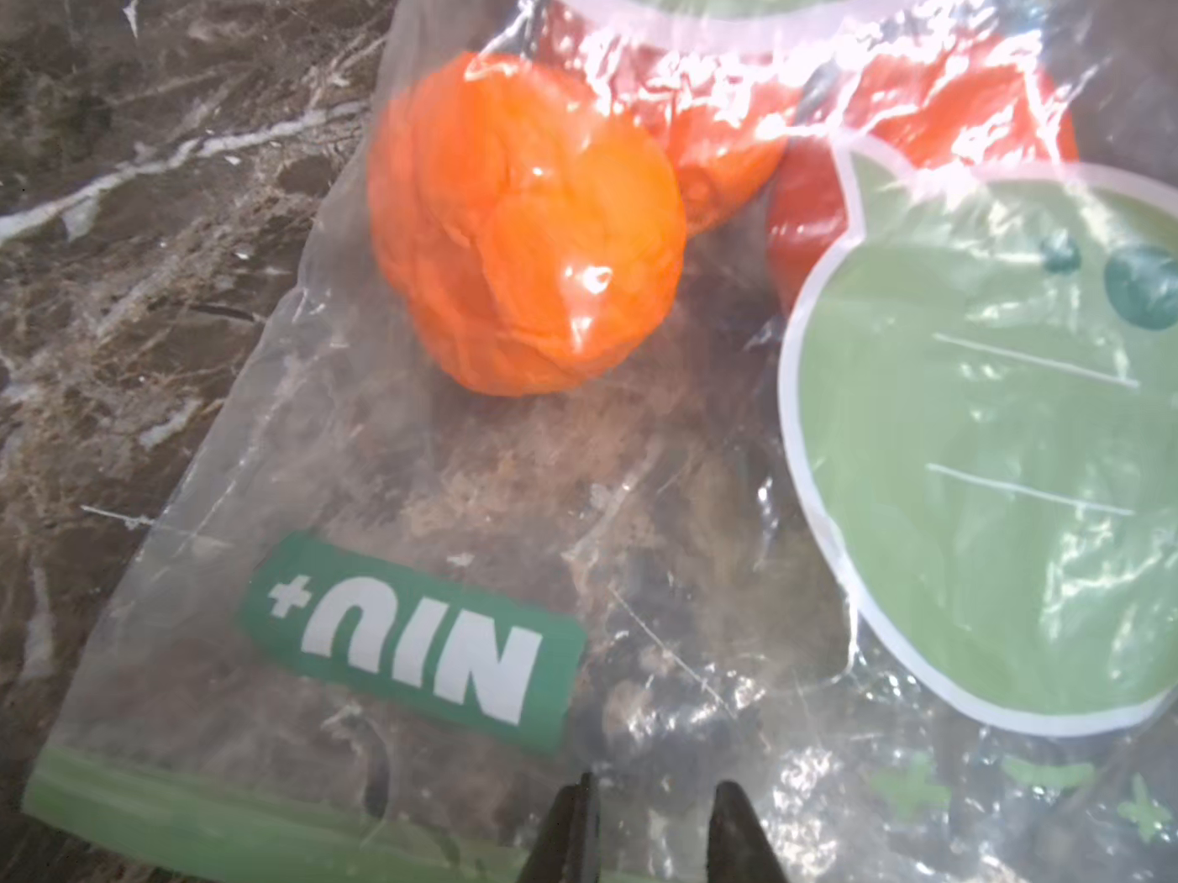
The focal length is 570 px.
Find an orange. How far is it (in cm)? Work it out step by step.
Position in the image: (523, 190)
Endpoints: (397, 290), (656, 144)
Size in the image = √((656 - 397)² + (290 - 144)²) = 297 px
Actual size ≈ 6.0 cm
Depth = focal length · actual size / size in the image = 570 · 6.0 / 297 = 11.5 cm
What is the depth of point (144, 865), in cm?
11.1
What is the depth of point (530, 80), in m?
0.11
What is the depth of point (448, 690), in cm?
12.7
